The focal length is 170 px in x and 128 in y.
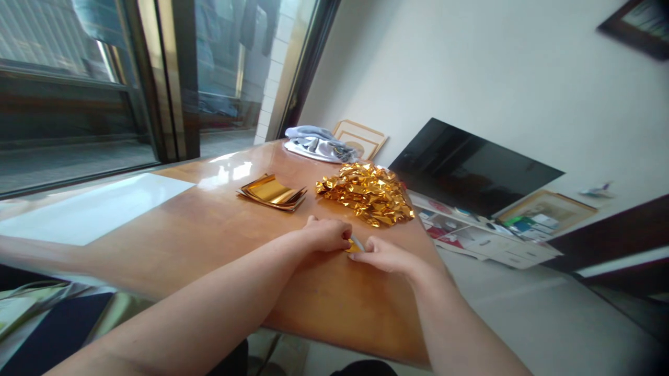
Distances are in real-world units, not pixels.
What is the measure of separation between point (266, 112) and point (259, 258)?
1.522 metres

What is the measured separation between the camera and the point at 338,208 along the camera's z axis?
54.0 cm

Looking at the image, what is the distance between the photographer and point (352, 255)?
0.345 meters

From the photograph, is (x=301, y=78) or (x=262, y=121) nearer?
(x=301, y=78)

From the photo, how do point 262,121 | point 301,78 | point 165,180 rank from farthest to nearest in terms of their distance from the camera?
point 262,121
point 301,78
point 165,180

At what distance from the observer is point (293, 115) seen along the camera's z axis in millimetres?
1299

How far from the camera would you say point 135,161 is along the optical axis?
4.165ft

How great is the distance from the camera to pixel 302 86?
1148 mm

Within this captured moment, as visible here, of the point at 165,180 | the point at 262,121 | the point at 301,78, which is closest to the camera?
the point at 165,180

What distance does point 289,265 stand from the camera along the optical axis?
0.234 metres

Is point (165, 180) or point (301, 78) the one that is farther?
point (301, 78)

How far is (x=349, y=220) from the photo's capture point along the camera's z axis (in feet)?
1.640

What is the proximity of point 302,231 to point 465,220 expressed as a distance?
1.851 meters

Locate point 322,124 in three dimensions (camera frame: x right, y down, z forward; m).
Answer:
(-0.133, -0.871, 1.597)

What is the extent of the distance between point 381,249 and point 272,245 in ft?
0.665

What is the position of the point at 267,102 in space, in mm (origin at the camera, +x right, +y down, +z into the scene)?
(-528, -915, 1275)

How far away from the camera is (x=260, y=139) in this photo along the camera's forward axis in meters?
1.475

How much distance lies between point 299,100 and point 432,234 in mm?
2046

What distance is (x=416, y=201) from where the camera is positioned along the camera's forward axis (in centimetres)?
160.8

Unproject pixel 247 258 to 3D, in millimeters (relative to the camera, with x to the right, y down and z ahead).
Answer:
(-116, 114, 219)

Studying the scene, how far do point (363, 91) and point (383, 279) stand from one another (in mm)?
1642

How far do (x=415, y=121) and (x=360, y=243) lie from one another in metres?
1.419
